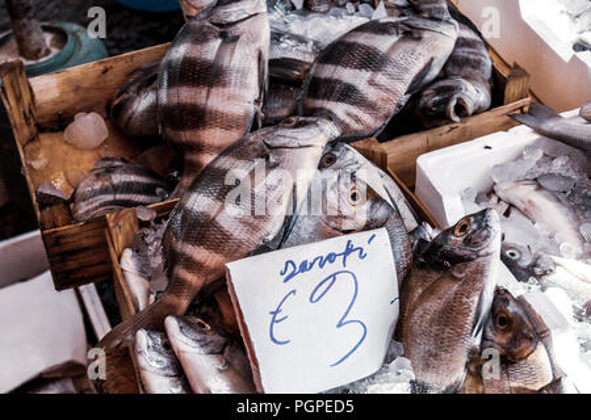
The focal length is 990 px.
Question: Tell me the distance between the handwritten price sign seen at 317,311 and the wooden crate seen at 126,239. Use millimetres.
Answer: 263

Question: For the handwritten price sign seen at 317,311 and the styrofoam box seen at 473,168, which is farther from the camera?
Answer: styrofoam box

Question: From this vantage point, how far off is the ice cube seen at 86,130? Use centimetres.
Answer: 129.4

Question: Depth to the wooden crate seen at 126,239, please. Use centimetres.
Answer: 104.6

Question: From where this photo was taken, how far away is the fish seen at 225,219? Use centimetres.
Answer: 92.6

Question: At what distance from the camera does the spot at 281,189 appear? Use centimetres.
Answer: 92.7

